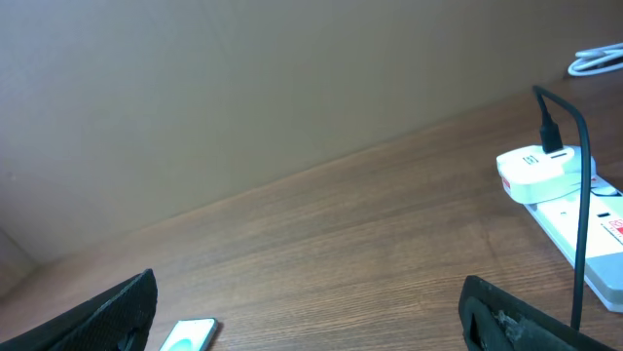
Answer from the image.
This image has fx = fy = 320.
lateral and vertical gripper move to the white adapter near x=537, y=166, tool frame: 0.21 metres right / 0.04 metres down
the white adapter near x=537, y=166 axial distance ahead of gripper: 0.19 metres
